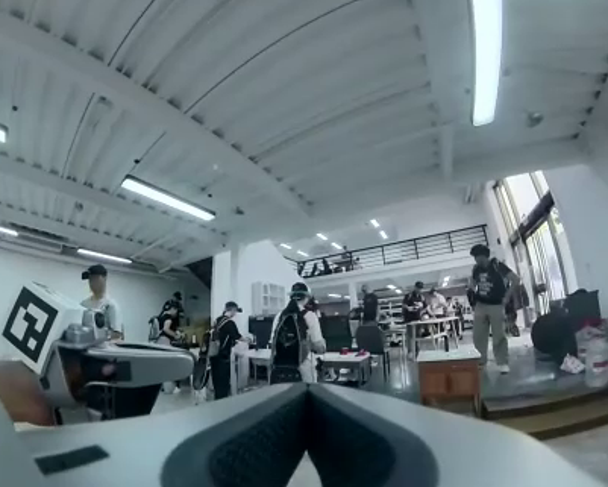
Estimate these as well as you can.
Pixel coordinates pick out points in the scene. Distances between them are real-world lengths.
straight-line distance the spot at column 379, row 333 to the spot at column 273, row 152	2.68 meters
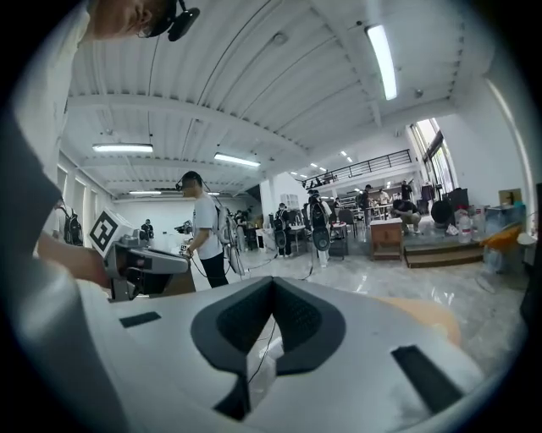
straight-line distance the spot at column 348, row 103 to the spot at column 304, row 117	0.86 meters
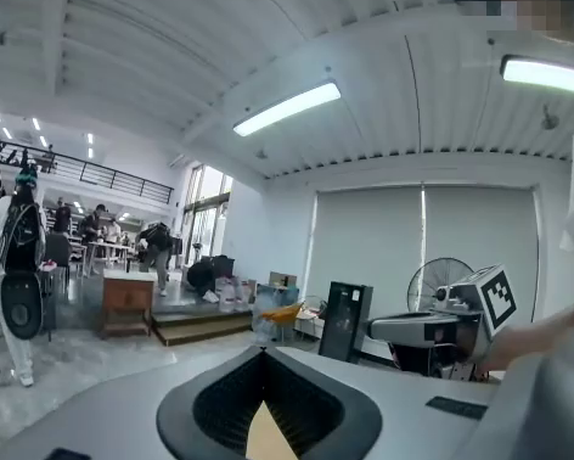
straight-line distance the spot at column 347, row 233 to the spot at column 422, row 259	1.20 meters
